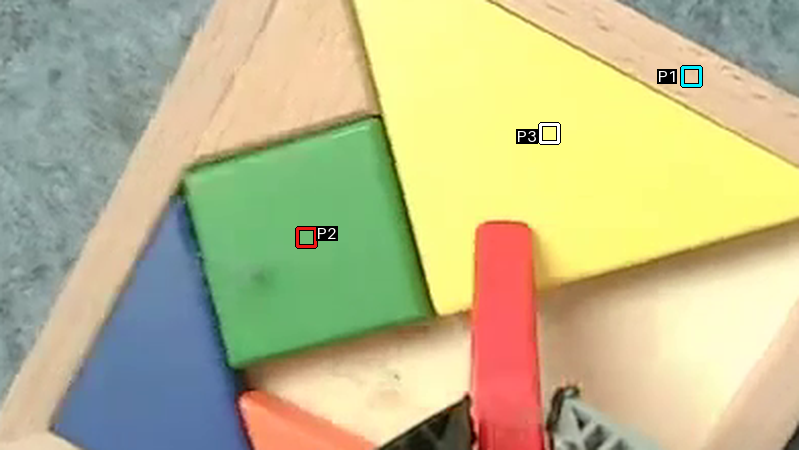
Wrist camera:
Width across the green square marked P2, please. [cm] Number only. 3.6
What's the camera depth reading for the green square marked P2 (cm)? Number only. 15.3
